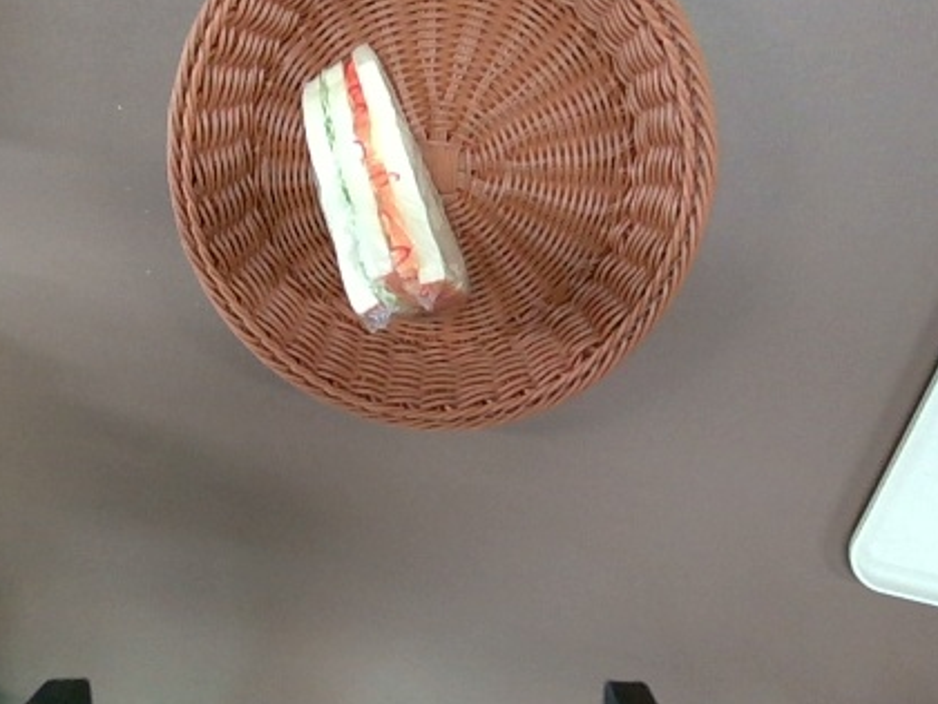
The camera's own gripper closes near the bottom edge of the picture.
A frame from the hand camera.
(1) At what distance from the camera does the basket near (534, 45) appear (cm)?
Solution: 47
(2) How far apart sideways are the gripper tips and the basket near (534, 45), and in what direction (cm)?
Solution: 8 right
(3) In the wrist cam view, is the basket near (534, 45) up or down from where the gripper points, and by how much (cm)?
Solution: 20 up
